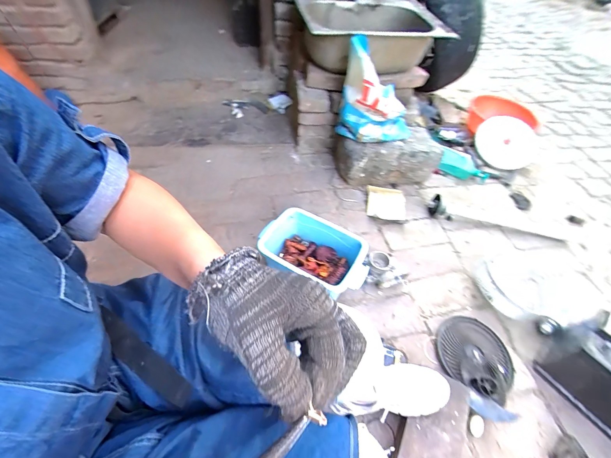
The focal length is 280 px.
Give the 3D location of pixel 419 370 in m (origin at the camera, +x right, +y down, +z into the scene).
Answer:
(0.262, 0.325, 0.648)

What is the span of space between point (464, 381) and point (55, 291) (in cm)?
81.1

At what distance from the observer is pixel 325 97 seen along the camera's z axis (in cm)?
107.7

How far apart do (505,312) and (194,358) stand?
858mm

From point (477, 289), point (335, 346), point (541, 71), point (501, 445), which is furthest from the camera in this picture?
point (541, 71)

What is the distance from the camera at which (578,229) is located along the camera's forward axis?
105.8 cm

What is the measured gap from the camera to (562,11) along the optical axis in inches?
68.00

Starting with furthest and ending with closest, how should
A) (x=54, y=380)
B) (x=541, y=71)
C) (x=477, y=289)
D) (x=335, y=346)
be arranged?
(x=541, y=71)
(x=477, y=289)
(x=54, y=380)
(x=335, y=346)

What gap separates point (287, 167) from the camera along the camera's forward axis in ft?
3.941

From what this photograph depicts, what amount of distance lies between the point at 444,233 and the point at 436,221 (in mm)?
57

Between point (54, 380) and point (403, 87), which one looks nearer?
point (54, 380)

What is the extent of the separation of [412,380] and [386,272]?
29.6cm

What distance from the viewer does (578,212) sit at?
110.6 cm

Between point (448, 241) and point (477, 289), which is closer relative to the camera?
point (477, 289)

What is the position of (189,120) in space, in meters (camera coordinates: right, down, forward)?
(-0.529, -0.495, 1.288)

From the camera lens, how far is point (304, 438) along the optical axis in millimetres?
261

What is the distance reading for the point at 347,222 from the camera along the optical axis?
1037 millimetres

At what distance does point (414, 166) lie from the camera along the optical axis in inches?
42.08

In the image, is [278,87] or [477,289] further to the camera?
[278,87]

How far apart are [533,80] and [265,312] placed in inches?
85.32

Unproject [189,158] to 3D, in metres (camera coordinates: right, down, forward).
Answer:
(-0.501, -0.304, 1.216)

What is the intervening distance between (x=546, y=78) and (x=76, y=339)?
229.0 cm

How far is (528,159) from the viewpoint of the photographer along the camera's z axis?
1.222m
